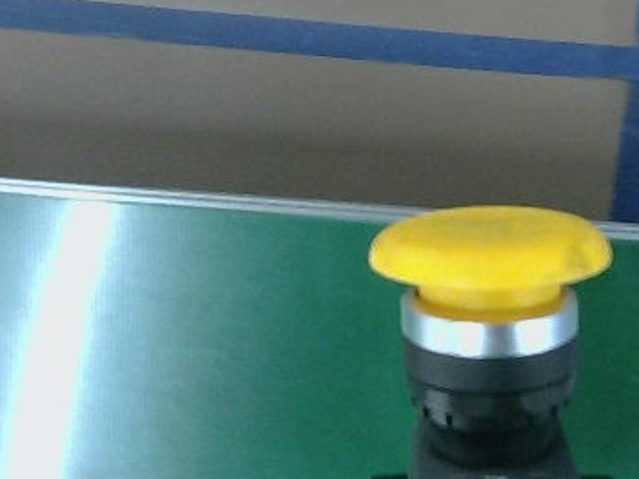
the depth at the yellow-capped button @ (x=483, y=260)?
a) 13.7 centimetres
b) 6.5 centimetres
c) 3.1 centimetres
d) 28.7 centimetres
a)
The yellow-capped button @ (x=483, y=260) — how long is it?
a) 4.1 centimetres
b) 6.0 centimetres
a)
